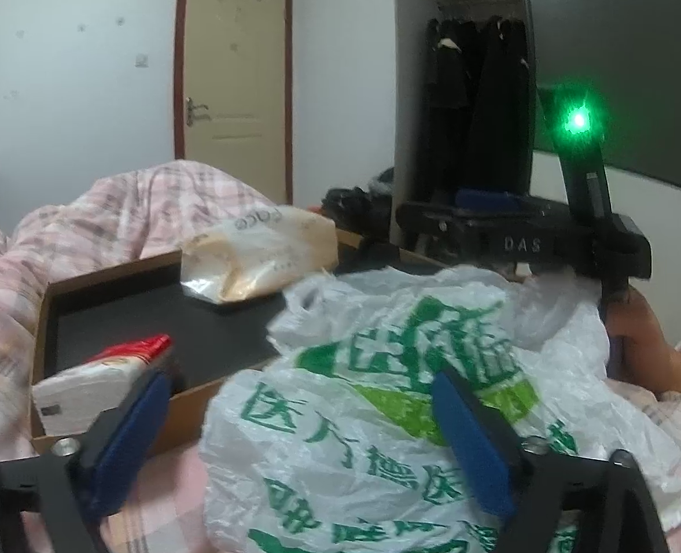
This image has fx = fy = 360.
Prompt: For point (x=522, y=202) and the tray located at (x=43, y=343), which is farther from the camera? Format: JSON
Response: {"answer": "point (x=522, y=202)"}

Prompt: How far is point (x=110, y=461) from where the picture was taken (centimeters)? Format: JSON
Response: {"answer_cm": 6.1}

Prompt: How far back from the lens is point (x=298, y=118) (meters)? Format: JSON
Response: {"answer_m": 2.430}

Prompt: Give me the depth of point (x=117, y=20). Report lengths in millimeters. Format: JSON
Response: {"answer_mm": 1383}

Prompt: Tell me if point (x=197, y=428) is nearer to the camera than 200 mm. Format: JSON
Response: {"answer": true}

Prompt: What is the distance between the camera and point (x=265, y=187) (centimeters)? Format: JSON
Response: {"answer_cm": 250.5}

